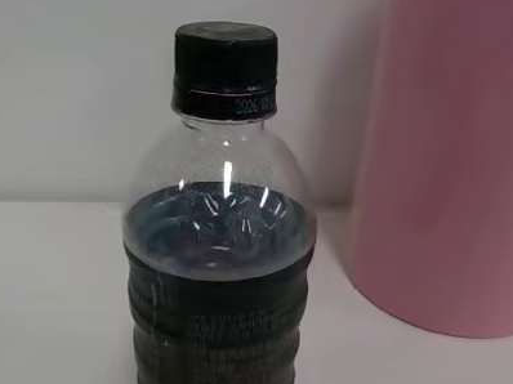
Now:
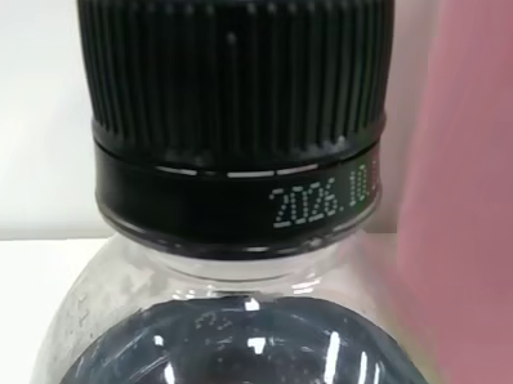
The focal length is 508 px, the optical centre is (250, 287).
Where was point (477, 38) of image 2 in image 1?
[401, 51]
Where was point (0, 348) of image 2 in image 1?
[46, 275]
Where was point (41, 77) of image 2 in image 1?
[82, 69]
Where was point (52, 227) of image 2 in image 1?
[79, 192]
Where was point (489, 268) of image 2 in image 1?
[411, 212]
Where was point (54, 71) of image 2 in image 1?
[93, 64]
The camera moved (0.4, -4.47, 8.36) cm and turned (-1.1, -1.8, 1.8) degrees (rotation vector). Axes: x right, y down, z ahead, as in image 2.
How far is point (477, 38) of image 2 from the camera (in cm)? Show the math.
In image 1: (401, 51)
Lens distortion: small
Corrected for the turn = (401, 51) rotated by (1.1, 1.8, -1.8) degrees = (412, 32)
Shift in x = 412 − 477 = -65 px
Pixels from centre = 412 − 250 = 162 px
Depth = (focal length × move right − pixels from centre × move ahead) / shift = (508 × 0.4 − 162 × 8.36) / (-65) = (203.2 − 1354.32) / (-65) = -1151.12 / (-65) = 17.7 cm
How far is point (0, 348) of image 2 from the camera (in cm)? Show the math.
In image 1: (46, 275)
Lens distortion: small
Corrected for the turn = (46, 275) rotated by (1.1, 1.8, -1.8) degrees = (64, 272)
Shift in y = 272 − 348 = -76 px
Pixels from centre = 272 − 287 = -15 px
Depth = (focal length × move down − pixels from centre × move ahead) / shift = (508 × (-4.47) − (-15) × 8.36) / (-76) = (-2270.76 − (-125.4)) / (-76) = -2145.36 / (-76) = 28.2 cm
